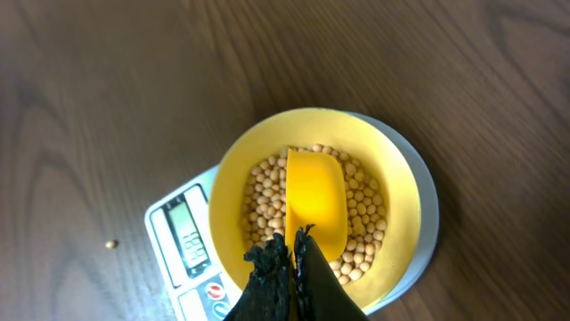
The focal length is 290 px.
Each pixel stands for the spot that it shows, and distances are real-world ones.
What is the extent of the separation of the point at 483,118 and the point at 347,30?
0.149m

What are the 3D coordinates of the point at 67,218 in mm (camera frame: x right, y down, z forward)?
(-210, 58, 280)

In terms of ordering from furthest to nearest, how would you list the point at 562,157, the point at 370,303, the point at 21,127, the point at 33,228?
1. the point at 21,127
2. the point at 33,228
3. the point at 562,157
4. the point at 370,303

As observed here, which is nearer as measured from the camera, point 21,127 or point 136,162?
point 136,162

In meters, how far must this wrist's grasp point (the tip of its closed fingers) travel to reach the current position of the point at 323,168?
0.066

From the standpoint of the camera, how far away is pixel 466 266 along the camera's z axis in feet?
0.695

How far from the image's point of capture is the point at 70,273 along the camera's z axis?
0.262 metres

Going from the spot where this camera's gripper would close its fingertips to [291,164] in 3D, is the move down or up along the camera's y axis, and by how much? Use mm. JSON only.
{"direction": "up", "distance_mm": 32}

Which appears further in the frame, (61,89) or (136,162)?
(61,89)

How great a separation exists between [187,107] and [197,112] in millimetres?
13

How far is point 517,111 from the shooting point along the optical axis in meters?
0.240

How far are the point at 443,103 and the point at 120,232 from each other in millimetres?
314

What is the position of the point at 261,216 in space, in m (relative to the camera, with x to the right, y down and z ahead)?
(-0.014, 0.040, 0.200)

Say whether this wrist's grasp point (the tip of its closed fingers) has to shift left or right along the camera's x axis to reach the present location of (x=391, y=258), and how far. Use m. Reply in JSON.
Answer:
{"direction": "right", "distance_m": 0.061}

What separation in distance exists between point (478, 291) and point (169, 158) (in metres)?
0.279

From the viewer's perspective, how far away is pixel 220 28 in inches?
12.60

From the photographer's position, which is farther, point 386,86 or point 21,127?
point 21,127

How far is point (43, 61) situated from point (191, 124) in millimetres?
227

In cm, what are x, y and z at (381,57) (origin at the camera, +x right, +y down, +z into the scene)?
(9.5, -9.7, 27.6)

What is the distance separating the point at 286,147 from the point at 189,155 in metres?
0.117

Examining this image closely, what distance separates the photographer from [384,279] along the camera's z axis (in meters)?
0.151

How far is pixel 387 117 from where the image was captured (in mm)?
257

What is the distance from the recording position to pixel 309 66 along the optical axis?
0.286 meters

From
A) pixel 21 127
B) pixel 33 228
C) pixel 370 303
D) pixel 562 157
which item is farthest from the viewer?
pixel 21 127

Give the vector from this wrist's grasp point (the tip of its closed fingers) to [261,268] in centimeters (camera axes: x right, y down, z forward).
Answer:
(-0.6, -0.5, -1.6)

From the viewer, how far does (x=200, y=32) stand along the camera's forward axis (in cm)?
32.3

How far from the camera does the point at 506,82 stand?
0.249 m
